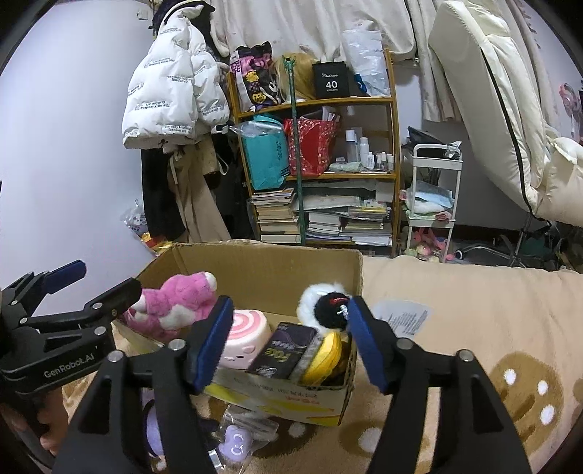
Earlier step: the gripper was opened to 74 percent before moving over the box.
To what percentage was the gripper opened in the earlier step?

The gripper was opened to 74 percent.

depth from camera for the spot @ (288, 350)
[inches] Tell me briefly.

It's 6.9 inches away.

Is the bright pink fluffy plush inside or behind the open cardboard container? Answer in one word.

Inside

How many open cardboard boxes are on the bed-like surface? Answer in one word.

One

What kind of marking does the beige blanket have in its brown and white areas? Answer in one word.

Spots

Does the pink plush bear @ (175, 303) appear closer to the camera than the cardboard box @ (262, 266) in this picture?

yes

